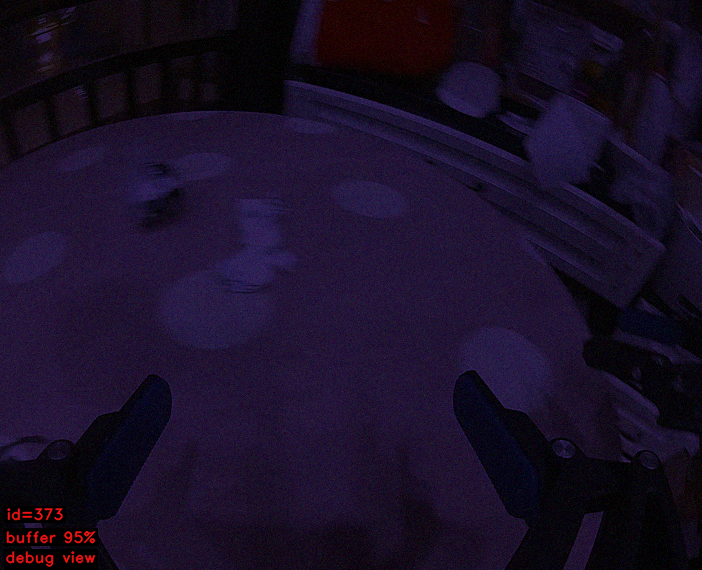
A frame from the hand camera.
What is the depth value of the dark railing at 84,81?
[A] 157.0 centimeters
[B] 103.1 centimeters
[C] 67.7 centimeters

C

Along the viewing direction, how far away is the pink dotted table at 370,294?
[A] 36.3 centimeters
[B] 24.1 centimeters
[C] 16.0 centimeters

B

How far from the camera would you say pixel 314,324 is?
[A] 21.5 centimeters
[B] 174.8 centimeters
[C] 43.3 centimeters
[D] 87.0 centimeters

A

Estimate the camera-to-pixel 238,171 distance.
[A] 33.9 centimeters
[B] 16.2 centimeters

A

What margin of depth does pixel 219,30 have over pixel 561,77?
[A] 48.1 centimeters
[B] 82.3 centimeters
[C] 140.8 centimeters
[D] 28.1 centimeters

A

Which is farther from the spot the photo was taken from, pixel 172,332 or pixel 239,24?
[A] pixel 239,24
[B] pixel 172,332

A

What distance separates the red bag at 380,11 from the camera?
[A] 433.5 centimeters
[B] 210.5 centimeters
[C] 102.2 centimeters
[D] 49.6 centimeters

D

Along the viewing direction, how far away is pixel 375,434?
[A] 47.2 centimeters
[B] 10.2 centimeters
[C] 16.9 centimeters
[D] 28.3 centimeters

C

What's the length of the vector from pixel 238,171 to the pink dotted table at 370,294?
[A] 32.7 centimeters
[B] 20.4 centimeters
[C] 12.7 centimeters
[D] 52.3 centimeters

B

